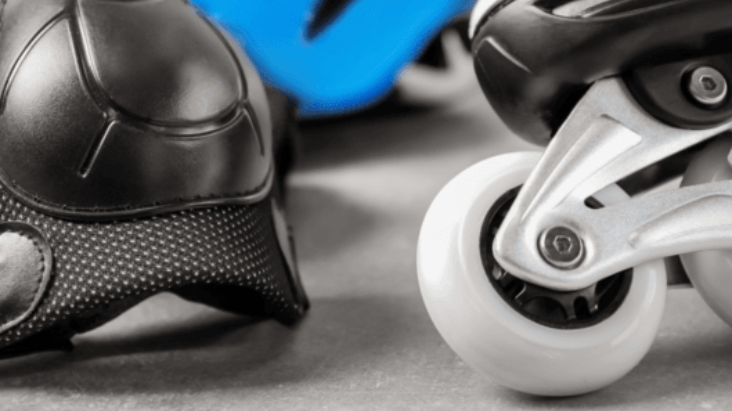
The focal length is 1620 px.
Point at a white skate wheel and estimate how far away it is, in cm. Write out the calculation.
Position in the image: (501, 321)
Opposite edges: (424, 219), (620, 377)
Size in the image = √((620 − 424)² + (377 − 219)²) = 252 px
Physical size ≈ 7.2 cm
Distance from the camera = focal length × physical size / size in the image = 1620 × 7.2 / 252 = 46.3 cm
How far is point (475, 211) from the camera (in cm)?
47.5
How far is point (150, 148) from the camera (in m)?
0.49
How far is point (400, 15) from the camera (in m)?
0.80
